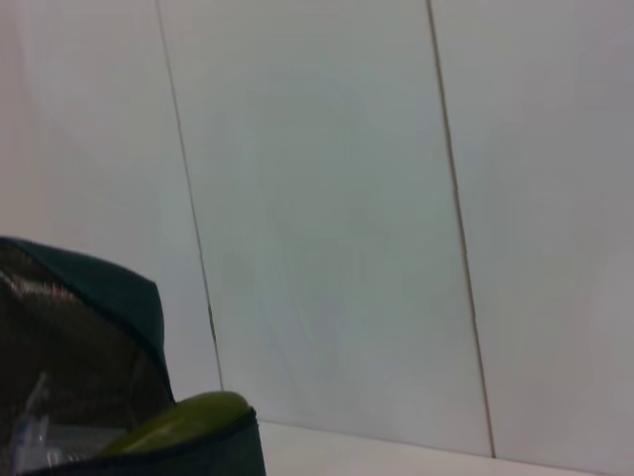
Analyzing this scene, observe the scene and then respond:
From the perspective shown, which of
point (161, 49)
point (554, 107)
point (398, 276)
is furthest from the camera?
point (161, 49)

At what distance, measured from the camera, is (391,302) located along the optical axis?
0.56m

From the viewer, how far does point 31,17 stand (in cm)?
93.6

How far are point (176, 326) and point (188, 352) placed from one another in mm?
38

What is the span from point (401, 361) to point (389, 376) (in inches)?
0.91

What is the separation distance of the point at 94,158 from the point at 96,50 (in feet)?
0.49

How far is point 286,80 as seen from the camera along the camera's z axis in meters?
0.61

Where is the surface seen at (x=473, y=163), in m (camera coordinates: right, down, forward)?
(0.122, -0.063, 0.489)

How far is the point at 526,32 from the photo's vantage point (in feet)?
1.48

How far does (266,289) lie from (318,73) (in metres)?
0.24

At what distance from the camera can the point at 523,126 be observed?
459 mm

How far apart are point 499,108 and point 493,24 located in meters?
0.06

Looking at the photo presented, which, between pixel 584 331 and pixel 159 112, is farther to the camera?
pixel 159 112

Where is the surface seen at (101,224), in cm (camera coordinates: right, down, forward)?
(-32.5, -2.3, 88.4)

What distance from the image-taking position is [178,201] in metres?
0.76

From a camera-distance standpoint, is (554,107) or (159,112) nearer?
(554,107)

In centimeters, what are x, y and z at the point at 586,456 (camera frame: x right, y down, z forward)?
(20.1, 16.5, 46.2)

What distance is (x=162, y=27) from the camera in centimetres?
72.7

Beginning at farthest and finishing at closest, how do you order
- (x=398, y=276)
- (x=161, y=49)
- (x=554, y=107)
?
(x=161, y=49)
(x=398, y=276)
(x=554, y=107)

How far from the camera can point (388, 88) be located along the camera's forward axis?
1.757 ft

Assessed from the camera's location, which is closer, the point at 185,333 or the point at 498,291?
the point at 498,291

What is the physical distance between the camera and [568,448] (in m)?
0.47

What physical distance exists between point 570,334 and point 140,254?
0.57 m
